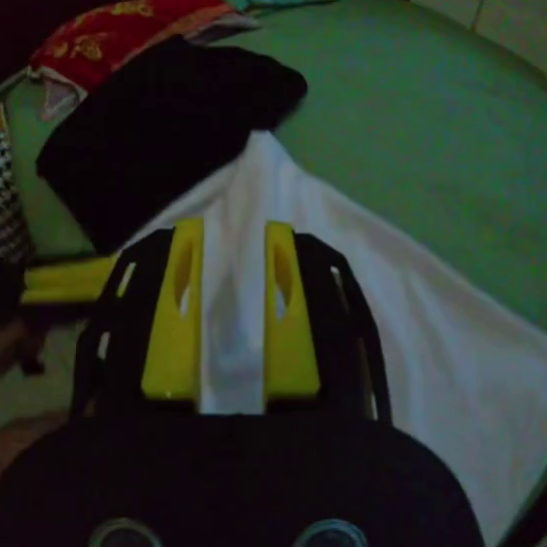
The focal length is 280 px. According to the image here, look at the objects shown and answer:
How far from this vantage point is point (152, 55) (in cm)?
44.7

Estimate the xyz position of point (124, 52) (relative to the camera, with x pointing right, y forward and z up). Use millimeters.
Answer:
(-423, 571, 639)

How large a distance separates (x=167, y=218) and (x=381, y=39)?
95.9 cm

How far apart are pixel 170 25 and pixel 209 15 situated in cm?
15.0

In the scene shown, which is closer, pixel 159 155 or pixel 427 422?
pixel 427 422

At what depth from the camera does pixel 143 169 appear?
16.08 inches

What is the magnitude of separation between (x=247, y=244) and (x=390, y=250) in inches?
8.05

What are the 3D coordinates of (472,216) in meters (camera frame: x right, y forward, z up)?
(0.355, 0.424, 0.088)

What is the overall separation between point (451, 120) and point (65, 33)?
116.3 centimetres

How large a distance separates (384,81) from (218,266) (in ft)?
2.108

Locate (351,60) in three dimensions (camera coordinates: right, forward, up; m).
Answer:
(0.245, 0.638, 0.590)

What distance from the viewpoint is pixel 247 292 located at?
14.33 inches

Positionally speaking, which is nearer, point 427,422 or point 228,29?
point 427,422

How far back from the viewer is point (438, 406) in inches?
12.17

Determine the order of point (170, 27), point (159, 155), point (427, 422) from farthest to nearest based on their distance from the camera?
point (170, 27), point (159, 155), point (427, 422)

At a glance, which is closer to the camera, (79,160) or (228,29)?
(79,160)

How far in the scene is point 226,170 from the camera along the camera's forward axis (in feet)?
1.435

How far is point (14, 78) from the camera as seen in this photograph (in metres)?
0.585

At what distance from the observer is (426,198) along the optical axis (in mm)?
436

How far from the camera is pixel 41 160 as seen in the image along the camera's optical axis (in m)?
0.390

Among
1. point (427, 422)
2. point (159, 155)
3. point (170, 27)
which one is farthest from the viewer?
point (170, 27)

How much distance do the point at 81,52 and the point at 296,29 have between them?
73.1cm

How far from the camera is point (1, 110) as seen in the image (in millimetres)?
545
